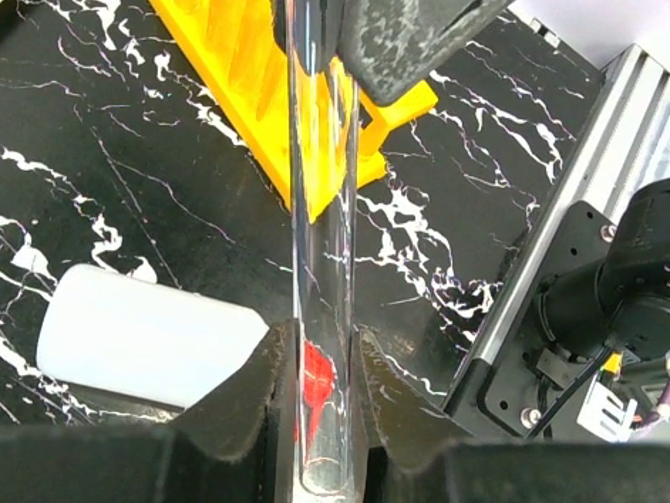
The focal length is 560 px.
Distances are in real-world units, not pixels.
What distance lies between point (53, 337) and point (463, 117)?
1.112ft

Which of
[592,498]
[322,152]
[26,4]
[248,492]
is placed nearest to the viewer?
[592,498]

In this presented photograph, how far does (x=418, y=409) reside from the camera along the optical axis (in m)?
0.090

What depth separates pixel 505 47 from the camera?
1.618ft

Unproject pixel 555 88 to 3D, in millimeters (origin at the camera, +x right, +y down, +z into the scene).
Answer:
(197, -145, 498)

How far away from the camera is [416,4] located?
0.287 feet

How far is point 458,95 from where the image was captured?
0.457 m

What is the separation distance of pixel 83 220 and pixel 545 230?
0.331 meters

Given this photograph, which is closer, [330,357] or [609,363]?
[330,357]

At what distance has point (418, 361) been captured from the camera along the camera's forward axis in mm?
367

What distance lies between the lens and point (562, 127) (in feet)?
1.589

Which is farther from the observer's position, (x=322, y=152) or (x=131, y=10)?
(x=131, y=10)

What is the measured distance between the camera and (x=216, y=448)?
7.1 cm

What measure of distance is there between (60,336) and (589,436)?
349 millimetres

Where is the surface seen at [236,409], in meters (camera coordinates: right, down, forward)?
(-0.016, 0.026, 0.088)

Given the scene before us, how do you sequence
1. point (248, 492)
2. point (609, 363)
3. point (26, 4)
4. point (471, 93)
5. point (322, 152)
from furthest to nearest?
1. point (471, 93)
2. point (609, 363)
3. point (26, 4)
4. point (322, 152)
5. point (248, 492)

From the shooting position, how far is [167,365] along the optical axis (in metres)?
0.269

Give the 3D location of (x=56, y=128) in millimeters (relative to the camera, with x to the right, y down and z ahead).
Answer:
(-171, -75, 341)

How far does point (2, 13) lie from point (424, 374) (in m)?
0.357

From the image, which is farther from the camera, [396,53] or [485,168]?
[485,168]

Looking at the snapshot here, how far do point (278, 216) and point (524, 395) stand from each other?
20.5 cm

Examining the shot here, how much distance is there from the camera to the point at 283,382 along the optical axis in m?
0.107

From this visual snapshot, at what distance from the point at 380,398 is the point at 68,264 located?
0.897ft
